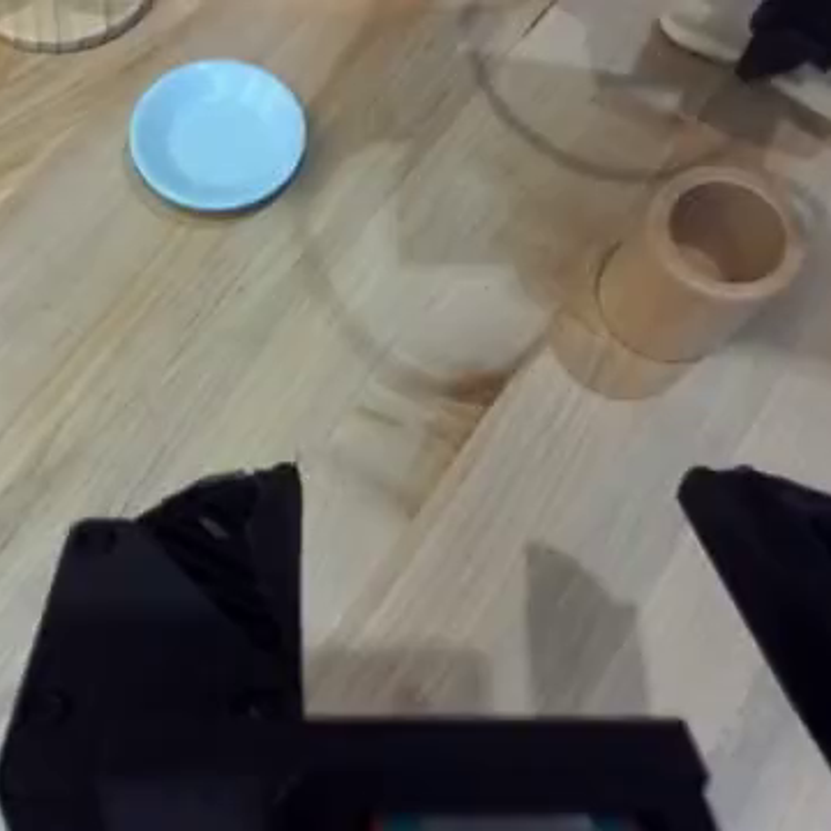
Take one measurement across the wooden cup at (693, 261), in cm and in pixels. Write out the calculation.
Physical span ≈ 5.5 cm
Opposite edges: (647, 209), (745, 319)
Span in the image = √((745 - 647)² + (319 - 209)²) = 147 px
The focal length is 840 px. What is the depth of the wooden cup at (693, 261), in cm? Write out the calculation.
Distance from the camera = focal length · physical span / span in the image = 840 · 5.5 / 147 = 31.4 cm
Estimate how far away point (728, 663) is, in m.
0.32
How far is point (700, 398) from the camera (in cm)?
35.3
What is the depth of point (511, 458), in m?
0.34
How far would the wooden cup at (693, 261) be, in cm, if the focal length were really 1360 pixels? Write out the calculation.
Distance from the camera = focal length · physical span / span in the image = 1360 · 5.5 / 147 = 50.9 cm
